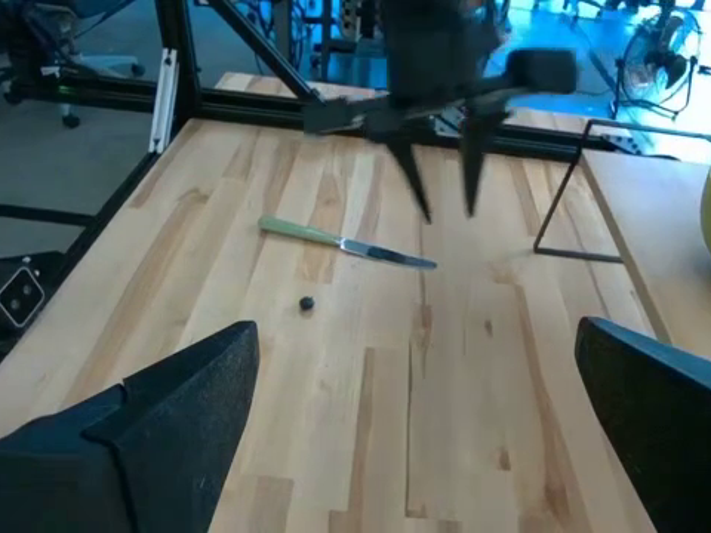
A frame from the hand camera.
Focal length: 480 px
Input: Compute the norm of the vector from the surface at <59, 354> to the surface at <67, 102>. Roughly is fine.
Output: 530mm
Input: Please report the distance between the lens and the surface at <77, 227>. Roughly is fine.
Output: 1790mm
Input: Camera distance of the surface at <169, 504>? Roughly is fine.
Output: 73mm
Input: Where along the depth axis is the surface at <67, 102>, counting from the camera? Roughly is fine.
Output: 800mm
